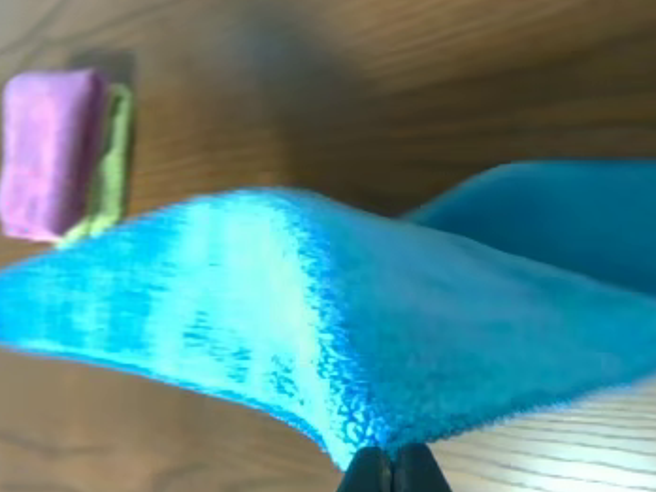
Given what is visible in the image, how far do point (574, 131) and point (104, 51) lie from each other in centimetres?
46.9

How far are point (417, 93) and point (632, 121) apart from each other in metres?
0.125

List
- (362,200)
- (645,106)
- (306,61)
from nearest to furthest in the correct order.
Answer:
(645,106) → (362,200) → (306,61)

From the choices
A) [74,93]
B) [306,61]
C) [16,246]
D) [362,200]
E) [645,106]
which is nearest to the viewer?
[645,106]

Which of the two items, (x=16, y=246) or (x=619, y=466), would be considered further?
(x=16, y=246)

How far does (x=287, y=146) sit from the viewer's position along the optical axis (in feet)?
1.415

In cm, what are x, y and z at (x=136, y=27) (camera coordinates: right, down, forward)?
(-16.7, -19.3, 56.4)

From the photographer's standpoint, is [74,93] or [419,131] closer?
[419,131]

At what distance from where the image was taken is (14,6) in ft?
2.437

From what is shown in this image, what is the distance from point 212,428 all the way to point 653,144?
14.84 inches

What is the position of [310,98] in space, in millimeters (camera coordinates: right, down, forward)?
(-11, -98, 417)

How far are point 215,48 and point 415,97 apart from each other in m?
0.200

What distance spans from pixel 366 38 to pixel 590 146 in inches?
6.40

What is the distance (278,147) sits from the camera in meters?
0.437

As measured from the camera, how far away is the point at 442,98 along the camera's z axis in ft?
1.133

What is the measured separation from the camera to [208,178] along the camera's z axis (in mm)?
492

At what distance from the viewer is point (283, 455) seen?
43.2cm

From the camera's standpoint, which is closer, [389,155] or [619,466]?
[619,466]

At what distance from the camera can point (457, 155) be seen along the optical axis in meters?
0.338

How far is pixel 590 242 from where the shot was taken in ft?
0.870

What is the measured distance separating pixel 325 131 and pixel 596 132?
0.591 ft

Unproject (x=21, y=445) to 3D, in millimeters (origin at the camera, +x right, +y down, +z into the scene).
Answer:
(-351, 231, 730)

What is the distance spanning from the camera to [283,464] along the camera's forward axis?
432mm
